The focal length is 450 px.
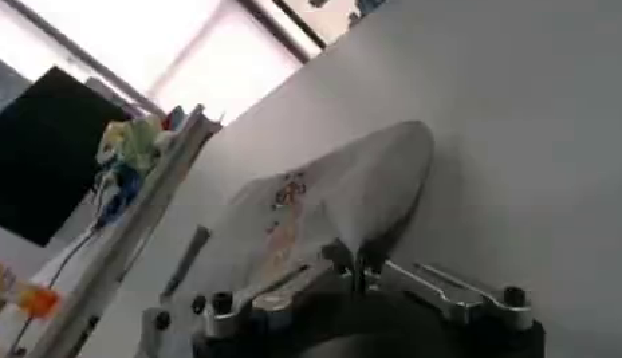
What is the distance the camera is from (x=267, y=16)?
7.375 ft

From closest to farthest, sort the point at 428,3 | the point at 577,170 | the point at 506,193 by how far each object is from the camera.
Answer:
the point at 577,170
the point at 506,193
the point at 428,3

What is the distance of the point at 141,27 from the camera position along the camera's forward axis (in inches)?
101.85

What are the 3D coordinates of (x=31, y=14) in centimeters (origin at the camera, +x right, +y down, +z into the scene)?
(-168.6, -99.8, 274.7)

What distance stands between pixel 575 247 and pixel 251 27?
2387mm

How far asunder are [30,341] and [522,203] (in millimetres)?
1176

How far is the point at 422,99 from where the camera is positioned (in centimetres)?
32.1

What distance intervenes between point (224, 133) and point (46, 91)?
99.9 cm

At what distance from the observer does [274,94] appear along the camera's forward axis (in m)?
0.69

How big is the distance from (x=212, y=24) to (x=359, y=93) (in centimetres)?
221.4

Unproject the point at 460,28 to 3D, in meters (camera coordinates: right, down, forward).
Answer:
(0.120, -0.120, 0.343)

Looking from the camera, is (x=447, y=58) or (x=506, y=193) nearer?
(x=506, y=193)

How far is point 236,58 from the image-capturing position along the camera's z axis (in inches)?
100.57

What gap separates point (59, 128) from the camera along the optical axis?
1.46 m

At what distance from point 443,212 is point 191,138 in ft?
4.02

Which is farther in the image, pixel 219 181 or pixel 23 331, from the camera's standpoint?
pixel 23 331

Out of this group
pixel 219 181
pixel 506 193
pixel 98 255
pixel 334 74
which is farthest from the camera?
pixel 98 255

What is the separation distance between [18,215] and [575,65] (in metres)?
1.49

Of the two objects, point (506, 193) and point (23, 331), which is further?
point (23, 331)

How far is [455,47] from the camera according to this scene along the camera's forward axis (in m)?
0.33

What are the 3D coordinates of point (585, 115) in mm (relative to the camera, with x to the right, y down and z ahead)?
(127, -29, 195)

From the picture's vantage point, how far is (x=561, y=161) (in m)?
0.19

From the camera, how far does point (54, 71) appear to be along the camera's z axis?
152.0 cm
